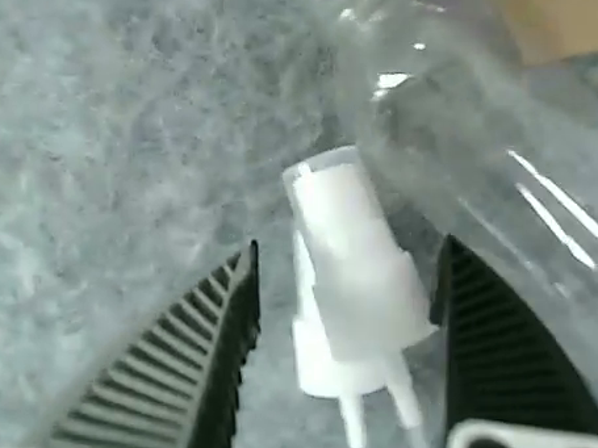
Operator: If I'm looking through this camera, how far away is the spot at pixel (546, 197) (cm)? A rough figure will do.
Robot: about 14 centimeters
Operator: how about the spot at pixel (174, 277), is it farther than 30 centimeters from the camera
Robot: no
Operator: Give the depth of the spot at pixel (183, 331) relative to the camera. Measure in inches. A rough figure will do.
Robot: about 4 inches
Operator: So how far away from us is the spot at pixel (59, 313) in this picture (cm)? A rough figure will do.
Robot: about 16 centimeters
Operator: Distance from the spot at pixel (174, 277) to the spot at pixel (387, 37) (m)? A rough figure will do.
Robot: about 0.08 meters
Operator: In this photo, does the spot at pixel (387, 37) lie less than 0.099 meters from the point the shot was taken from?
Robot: no
